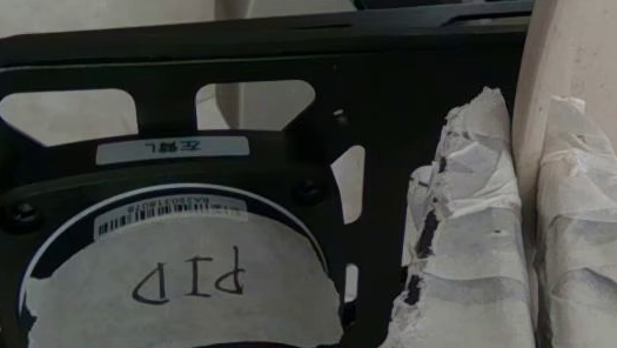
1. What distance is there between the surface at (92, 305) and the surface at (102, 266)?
12 mm
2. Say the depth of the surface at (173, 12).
1150 mm
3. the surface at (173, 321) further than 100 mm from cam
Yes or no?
yes
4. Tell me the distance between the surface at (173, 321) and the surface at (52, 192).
58 mm
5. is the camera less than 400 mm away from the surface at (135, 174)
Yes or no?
yes
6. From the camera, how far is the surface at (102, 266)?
205 mm
